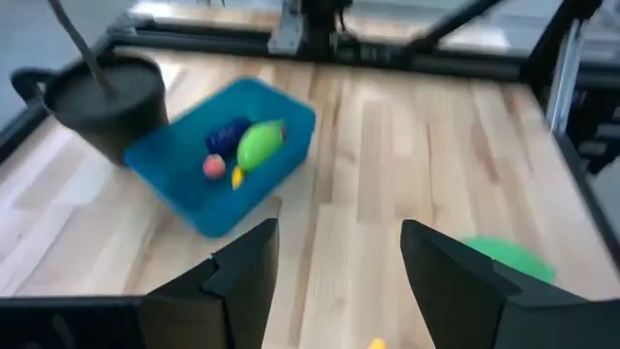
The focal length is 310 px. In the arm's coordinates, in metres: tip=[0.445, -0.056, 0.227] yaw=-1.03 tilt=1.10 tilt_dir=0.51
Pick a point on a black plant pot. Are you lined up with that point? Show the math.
Black plant pot: pixel (110, 119)
Where the gripper would land, going straight down: below the picture
Error right in the picture ≈ -0.234 m
Error up in the picture ≈ 0.230 m
Picture right, in the arm's axes = (cos(yaw), sin(yaw)) = (cos(-1.03), sin(-1.03)) = (0.515, -0.857)
Picture up, in the arm's axes = (-sin(yaw), cos(yaw)) = (0.857, 0.515)
Move = error right * picture right + error up * picture up = -0.234 * (0.515, -0.857) + 0.230 * (0.857, 0.515) = (0.077, 0.319) m
Target = tip + move = (0.445, -0.056) + (0.077, 0.319) = (0.522, 0.263) m
Length of the move = sqrt(0.077^2 + 0.319^2) = 0.328 m
Lined up (within 0.02 m)? 0.328 >= 0.02, so no
